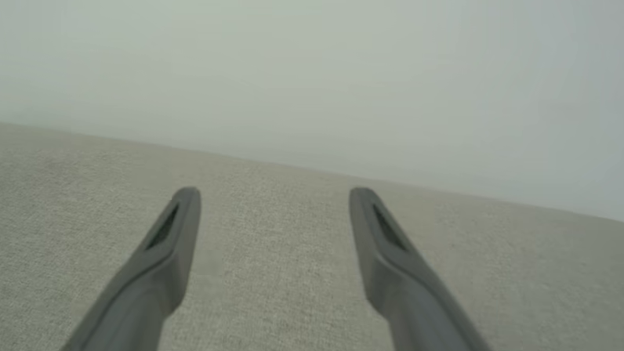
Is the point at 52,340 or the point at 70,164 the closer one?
the point at 52,340

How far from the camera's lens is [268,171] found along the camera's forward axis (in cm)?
43.8

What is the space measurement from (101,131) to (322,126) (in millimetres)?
400

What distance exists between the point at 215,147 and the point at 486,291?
465 mm

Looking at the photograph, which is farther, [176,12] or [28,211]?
[176,12]

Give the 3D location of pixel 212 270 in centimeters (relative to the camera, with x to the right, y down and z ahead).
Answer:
(-7.5, 7.2, 28.1)

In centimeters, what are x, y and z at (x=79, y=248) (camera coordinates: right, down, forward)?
(-18.3, 5.8, 28.1)

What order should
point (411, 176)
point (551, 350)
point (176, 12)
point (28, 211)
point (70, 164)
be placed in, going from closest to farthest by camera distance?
point (551, 350)
point (28, 211)
point (70, 164)
point (176, 12)
point (411, 176)

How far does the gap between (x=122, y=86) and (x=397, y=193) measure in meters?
0.475

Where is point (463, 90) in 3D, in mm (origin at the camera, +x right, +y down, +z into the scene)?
(206, -117, 547)

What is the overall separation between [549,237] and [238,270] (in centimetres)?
30.2

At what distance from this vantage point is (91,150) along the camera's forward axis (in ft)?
1.419

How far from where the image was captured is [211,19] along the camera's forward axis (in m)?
0.540

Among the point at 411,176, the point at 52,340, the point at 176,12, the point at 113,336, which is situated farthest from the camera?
the point at 411,176

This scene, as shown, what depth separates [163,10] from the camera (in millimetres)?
542

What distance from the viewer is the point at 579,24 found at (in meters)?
0.495

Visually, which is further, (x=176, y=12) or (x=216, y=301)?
(x=176, y=12)

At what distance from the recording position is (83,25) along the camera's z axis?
1.862 ft

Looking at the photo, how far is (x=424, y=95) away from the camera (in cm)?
55.6

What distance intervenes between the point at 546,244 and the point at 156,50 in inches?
22.12

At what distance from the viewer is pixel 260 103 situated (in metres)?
0.591

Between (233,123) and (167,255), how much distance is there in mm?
550

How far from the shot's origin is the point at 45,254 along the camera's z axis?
0.272 m
